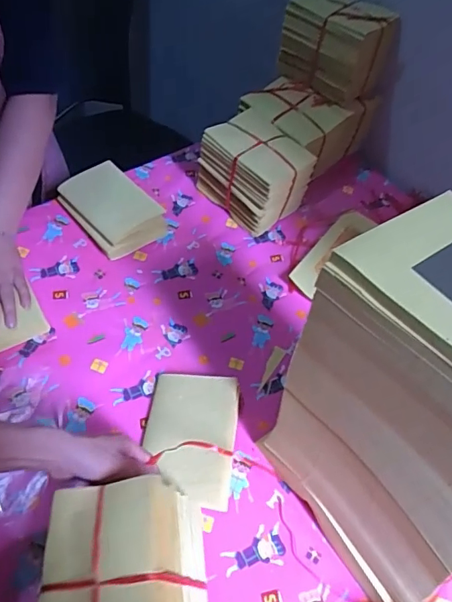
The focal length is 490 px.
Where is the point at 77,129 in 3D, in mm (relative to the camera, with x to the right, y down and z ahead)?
(-489, -567, 1579)

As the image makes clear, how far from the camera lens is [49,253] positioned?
793 mm

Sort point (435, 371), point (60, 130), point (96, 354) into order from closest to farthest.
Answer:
point (435, 371) < point (96, 354) < point (60, 130)

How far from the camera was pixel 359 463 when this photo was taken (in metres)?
0.497

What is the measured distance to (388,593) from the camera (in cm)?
56.0

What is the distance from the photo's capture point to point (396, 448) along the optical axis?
44.0 cm

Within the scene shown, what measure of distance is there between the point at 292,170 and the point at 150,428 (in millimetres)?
454

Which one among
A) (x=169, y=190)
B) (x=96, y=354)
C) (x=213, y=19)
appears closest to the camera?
(x=96, y=354)

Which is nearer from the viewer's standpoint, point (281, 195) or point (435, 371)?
point (435, 371)

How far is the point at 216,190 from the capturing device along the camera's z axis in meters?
0.868

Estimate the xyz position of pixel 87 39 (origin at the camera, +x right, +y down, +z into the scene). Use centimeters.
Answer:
(-38.1, -71.8, 131.2)

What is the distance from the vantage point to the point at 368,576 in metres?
0.576

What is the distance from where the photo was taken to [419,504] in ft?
1.477

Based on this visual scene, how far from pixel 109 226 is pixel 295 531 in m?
0.508

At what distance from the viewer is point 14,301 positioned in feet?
2.155

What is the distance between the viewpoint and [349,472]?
20.67 inches

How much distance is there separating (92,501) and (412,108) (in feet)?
2.901

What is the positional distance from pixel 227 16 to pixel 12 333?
3.630 feet

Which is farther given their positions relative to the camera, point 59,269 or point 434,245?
point 59,269

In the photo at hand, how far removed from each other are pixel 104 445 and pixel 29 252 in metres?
0.409

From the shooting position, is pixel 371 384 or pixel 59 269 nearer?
pixel 371 384

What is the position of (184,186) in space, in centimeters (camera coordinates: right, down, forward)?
(-7.7, -21.4, 90.1)

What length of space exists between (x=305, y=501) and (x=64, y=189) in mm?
599
